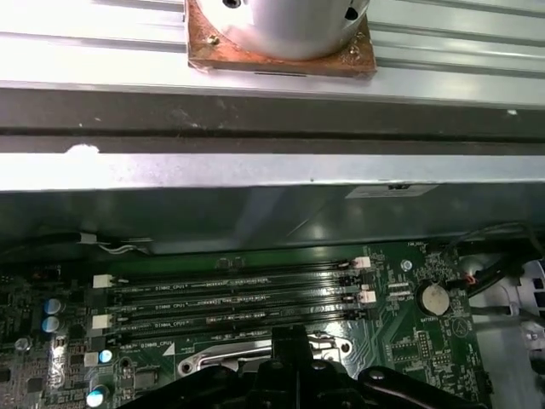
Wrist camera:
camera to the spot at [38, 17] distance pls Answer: 247 mm
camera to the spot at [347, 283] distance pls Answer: 211 mm
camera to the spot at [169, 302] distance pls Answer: 192 mm
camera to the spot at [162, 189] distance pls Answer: 62 mm
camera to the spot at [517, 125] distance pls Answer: 79 mm
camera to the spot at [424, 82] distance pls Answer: 304 mm
